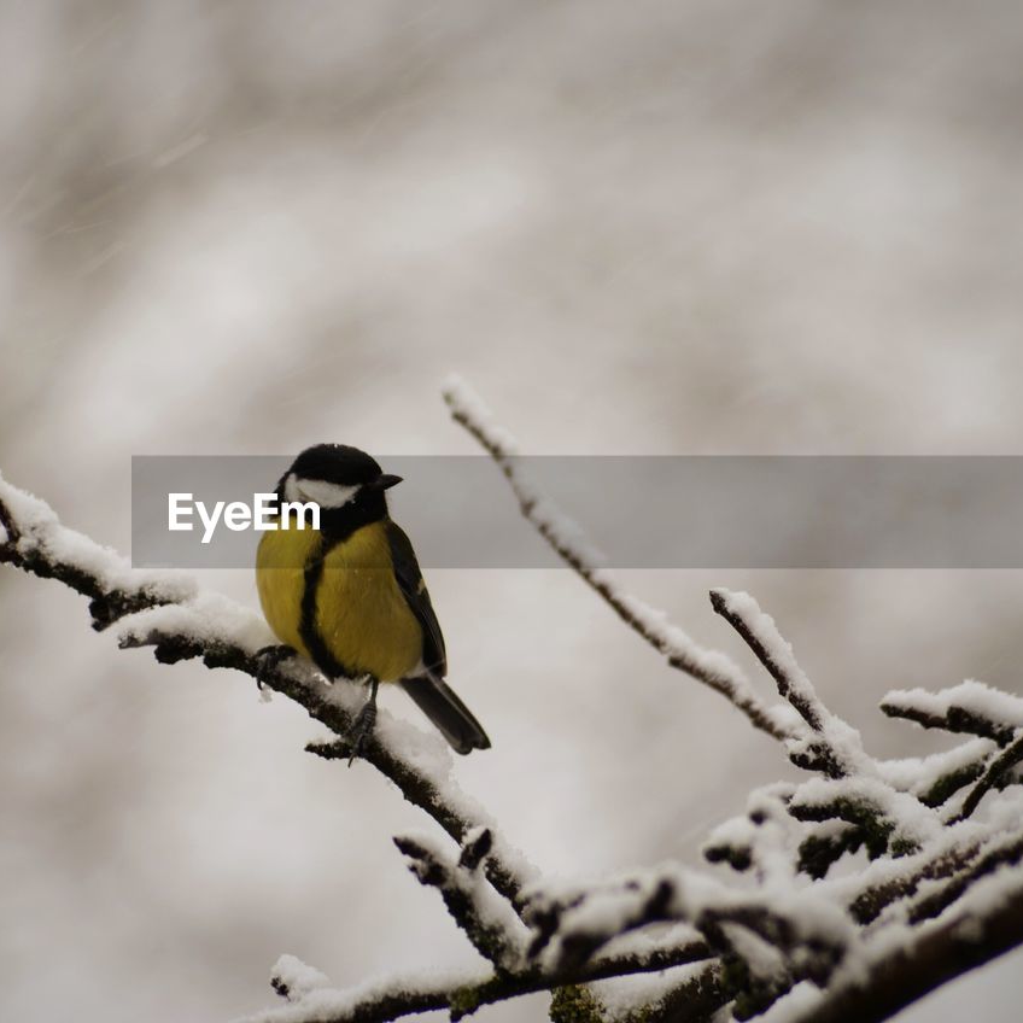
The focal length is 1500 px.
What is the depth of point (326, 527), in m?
0.48
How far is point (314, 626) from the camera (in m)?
0.45
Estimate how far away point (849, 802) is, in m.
0.25
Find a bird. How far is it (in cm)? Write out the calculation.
Pixel: (356, 592)
Endpoints: (294, 460), (461, 753)
Span in pixels = √((461 − 294)² + (753 − 460)²) = 337 px
Physical span ≈ 10.8 cm
Distance from the camera = focal length × physical span / span in pixels = 1500 × 10.8 / 337 = 48.1 cm
